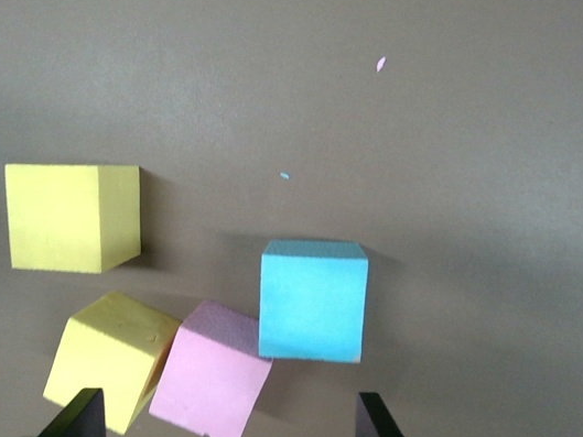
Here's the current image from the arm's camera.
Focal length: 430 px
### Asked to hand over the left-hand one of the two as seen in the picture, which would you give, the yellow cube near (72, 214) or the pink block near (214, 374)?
the yellow cube

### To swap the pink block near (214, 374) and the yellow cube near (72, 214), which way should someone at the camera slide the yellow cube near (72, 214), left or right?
right

